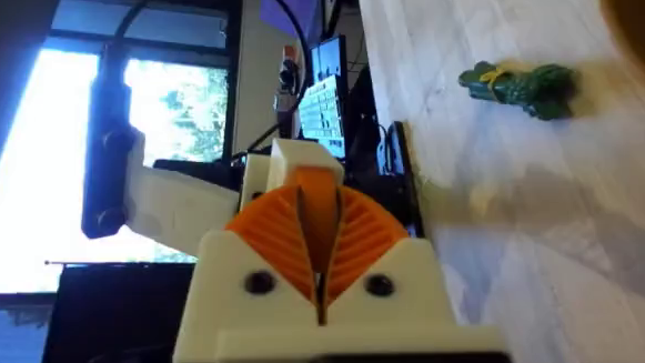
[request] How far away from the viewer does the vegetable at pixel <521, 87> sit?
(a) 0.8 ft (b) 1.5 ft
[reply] (a)
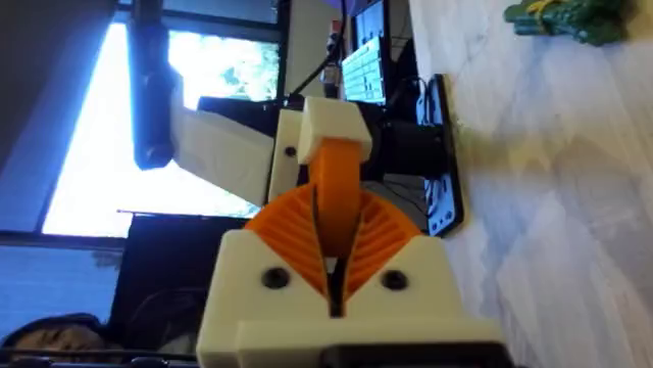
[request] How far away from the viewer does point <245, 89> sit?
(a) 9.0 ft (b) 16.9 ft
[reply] (a)
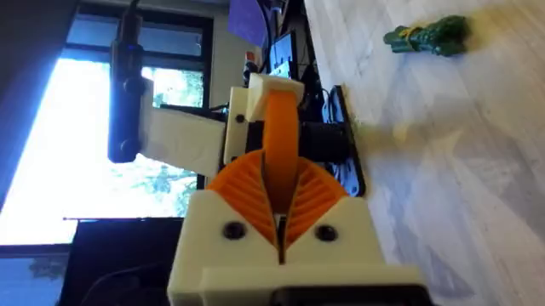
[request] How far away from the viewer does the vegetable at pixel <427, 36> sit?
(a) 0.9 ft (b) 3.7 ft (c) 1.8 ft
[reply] (a)
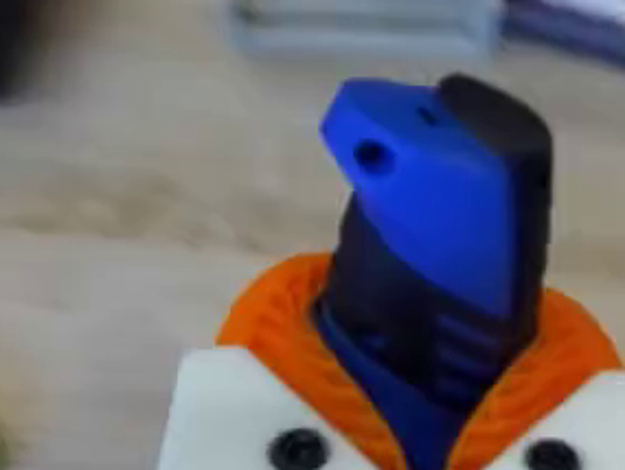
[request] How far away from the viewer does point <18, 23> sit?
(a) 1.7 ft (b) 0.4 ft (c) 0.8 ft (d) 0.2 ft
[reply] (a)
